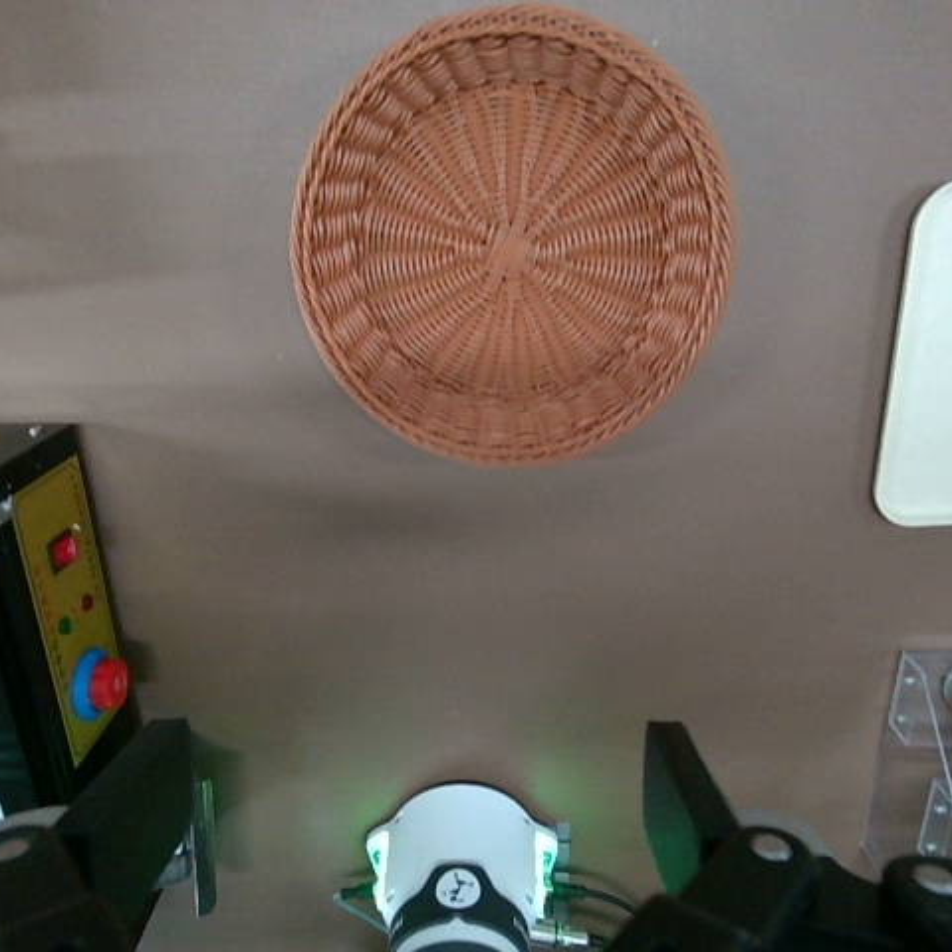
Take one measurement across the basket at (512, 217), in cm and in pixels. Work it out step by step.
Physical size ~ 28.8 cm
Edge pixels: (292, 236), (730, 236)
Size in the image = 730 - 292 = 438 px
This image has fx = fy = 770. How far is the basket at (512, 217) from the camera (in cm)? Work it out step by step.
Distance = focal length * physical size / size in the image = 770 * 28.8 / 438 = 50.6 cm
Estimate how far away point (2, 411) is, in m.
0.612
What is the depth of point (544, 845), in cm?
73.1
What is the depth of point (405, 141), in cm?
52.4
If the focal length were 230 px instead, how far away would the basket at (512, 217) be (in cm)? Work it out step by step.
Distance = focal length * physical size / size in the image = 230 * 28.8 / 438 = 15.1 cm
